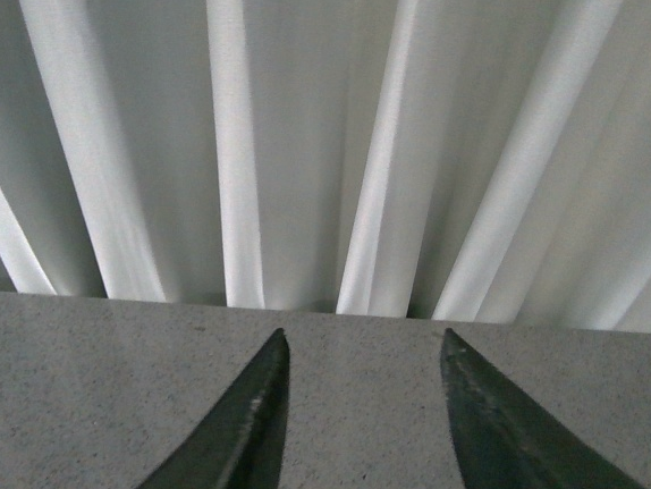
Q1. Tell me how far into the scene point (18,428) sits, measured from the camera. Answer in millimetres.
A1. 401 mm.

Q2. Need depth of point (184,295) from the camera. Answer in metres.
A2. 0.564 m.

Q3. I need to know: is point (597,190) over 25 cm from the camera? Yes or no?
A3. Yes.

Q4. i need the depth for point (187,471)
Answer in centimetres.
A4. 6.0 cm.

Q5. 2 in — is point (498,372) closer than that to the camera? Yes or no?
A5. No.

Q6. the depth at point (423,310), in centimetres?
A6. 56.5 cm.

